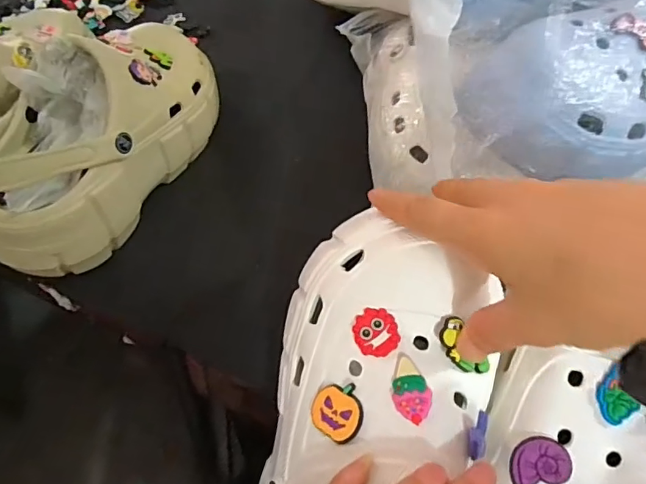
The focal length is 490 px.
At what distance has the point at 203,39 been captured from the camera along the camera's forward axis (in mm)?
591

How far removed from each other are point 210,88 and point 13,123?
17.0cm

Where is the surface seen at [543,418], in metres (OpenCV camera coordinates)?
(0.105, 0.084, 0.253)

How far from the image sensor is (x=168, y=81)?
0.395 metres

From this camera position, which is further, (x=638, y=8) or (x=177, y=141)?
(x=177, y=141)

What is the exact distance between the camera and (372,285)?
0.871 ft

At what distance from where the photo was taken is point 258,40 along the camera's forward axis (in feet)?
2.172

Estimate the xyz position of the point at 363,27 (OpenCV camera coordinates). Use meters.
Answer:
(0.043, -0.238, 0.520)

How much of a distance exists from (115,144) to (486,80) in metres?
0.260

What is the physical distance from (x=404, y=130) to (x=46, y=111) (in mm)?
288

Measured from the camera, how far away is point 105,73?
0.343 meters

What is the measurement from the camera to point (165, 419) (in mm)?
1017

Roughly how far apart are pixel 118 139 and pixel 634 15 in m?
0.351

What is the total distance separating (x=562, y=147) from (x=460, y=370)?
155 mm

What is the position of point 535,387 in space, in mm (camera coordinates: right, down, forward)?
(104, 71, 258)

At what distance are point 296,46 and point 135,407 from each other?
77.7cm

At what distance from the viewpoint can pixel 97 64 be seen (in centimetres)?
34.6

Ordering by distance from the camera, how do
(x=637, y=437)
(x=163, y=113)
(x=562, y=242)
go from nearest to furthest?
(x=562, y=242), (x=637, y=437), (x=163, y=113)

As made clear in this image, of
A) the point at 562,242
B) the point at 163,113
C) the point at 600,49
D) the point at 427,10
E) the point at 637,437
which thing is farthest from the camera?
the point at 163,113

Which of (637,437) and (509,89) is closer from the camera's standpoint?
(637,437)

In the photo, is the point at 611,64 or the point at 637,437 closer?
the point at 637,437

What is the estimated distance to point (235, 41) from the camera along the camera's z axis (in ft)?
2.118

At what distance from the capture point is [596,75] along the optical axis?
11.65 inches
